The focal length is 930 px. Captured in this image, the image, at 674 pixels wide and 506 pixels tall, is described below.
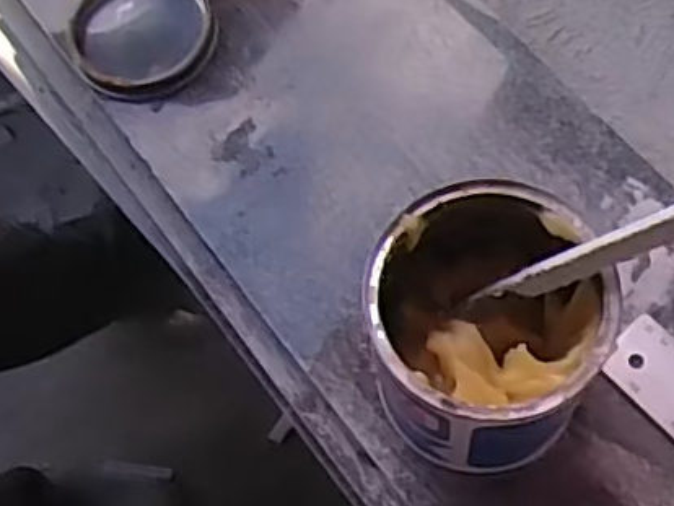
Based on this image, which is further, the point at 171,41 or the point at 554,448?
the point at 171,41

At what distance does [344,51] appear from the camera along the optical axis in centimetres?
57.1

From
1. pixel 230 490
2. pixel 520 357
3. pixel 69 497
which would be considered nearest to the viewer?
pixel 520 357

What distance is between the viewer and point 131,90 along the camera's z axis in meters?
0.560

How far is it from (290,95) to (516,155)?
14.0cm

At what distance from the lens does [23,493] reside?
1.048m

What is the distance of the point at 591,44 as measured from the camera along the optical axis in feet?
2.027

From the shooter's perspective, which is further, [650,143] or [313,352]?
[650,143]

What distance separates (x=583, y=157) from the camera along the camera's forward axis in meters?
0.519

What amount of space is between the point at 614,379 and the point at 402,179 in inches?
6.24

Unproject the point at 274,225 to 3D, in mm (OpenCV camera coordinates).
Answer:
(-35, -15, 522)

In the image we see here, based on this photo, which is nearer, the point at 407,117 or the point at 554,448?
the point at 554,448

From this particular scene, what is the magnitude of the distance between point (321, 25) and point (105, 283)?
32.45 inches

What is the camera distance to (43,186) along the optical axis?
4.931 feet

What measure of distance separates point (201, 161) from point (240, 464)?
2.914 ft

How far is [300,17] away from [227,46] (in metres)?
0.050

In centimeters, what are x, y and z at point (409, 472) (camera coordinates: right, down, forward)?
(3.6, 10.9, 46.1)

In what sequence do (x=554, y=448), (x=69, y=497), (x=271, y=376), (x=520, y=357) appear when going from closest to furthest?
(x=520, y=357) < (x=554, y=448) < (x=271, y=376) < (x=69, y=497)

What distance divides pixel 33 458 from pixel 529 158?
3.334 ft

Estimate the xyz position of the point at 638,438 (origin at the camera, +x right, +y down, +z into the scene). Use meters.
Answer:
(0.150, 0.092, 0.457)

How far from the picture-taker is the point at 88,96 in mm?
579

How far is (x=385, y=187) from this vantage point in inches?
20.53

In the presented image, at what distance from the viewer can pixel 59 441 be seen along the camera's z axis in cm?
137.3
